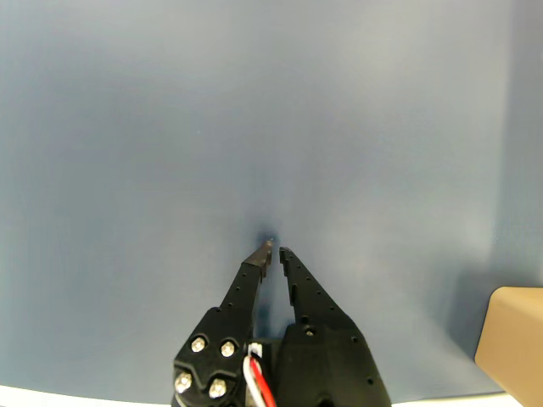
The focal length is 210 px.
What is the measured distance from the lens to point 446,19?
0.16m

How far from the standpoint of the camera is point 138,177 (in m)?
0.16

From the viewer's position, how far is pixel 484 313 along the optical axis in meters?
0.17

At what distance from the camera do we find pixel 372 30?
0.532ft

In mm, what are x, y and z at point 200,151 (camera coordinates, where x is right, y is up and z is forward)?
(-50, 40, 162)

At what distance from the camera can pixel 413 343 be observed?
0.17 m

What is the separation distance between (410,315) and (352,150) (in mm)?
142

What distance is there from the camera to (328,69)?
16.2 centimetres

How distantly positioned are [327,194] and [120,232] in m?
0.16

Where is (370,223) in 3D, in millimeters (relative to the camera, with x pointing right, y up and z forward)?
(84, -16, 166)

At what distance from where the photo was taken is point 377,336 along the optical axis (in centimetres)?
16.9

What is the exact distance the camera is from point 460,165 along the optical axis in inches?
6.54

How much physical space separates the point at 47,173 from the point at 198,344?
18.3 centimetres

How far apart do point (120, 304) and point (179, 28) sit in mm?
220
